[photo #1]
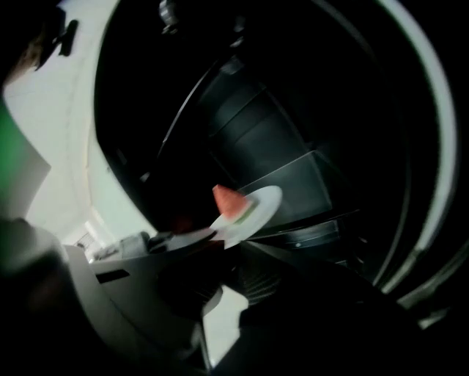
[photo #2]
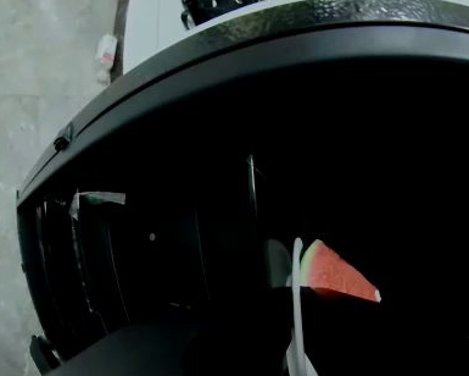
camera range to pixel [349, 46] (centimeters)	4
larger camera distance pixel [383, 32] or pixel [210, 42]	pixel [210, 42]
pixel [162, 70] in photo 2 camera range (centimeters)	7
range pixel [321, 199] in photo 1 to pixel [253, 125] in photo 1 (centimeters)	33
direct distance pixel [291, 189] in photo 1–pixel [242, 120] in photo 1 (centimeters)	26
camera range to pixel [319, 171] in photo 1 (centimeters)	28
